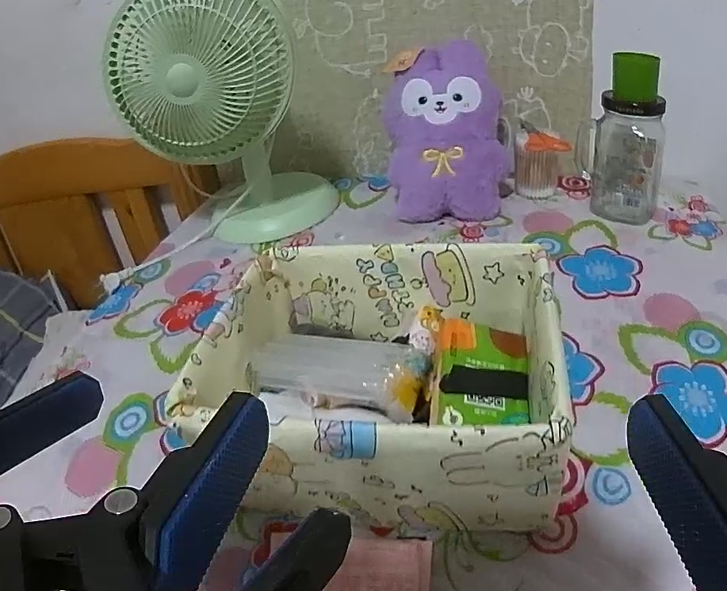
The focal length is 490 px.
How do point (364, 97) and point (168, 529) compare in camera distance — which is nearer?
point (168, 529)

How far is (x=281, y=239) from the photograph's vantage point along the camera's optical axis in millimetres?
566

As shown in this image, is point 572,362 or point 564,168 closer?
point 572,362

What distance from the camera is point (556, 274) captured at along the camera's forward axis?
0.427 metres

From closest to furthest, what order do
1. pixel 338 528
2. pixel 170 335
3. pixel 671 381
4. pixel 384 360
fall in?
pixel 338 528
pixel 384 360
pixel 671 381
pixel 170 335

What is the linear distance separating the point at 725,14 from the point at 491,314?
51.3 centimetres

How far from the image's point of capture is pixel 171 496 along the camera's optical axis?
0.077 m

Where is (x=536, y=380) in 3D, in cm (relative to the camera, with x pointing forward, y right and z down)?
(23.6, 8.7, 4.4)

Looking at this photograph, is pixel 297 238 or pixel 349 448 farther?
pixel 297 238

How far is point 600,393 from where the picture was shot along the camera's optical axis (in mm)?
306

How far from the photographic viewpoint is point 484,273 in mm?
310

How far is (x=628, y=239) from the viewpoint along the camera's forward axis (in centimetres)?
45.4

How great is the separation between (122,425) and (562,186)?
55.7 centimetres

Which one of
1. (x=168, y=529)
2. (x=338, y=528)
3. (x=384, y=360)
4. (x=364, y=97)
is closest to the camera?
(x=168, y=529)

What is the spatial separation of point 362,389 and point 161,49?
379 mm

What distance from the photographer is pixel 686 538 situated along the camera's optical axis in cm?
7.0

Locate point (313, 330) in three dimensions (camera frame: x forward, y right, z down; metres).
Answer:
(0.345, -0.036, 0.025)

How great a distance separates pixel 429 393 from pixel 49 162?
2.877 feet

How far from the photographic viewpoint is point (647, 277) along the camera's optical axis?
398 mm

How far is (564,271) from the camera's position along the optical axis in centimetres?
42.8

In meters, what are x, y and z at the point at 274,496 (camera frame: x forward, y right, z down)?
(0.243, -0.050, 0.106)

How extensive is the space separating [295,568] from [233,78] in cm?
44.0

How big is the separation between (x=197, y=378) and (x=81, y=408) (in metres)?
0.104
